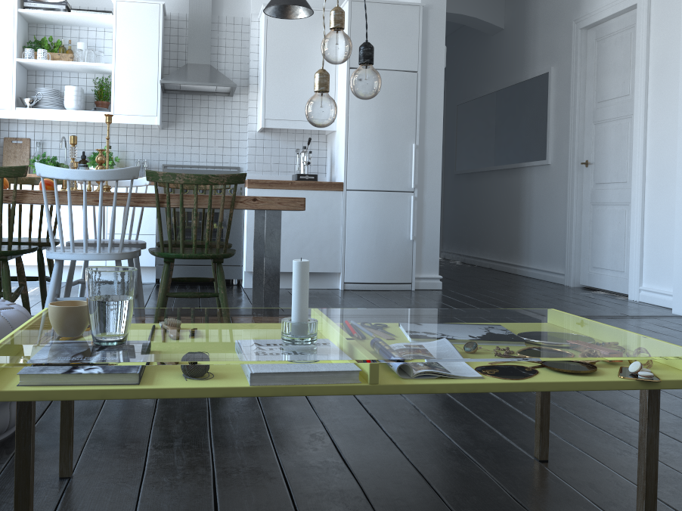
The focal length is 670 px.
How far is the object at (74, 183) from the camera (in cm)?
337.4
